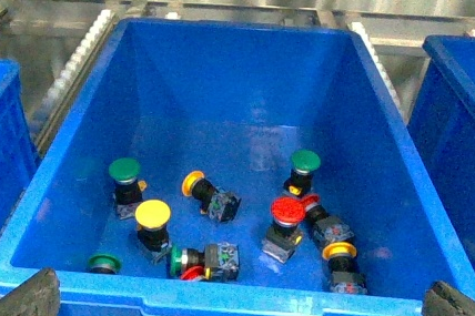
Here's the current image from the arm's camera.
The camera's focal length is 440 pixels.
The gripper needs to line up with the red button at (287,209); what side-to-side move does that take, in centimeters? Reply in plain English.
=> The off-center distance of the red button at (287,209) from the gripper centerline is 9.8 cm to the right.
Work out how far the red button at (287,209) is from the camera's viewpoint. Answer in centimeters. Reply in plain English.
=> Seen from the camera, the red button at (287,209) lies at a depth of 51.9 cm.
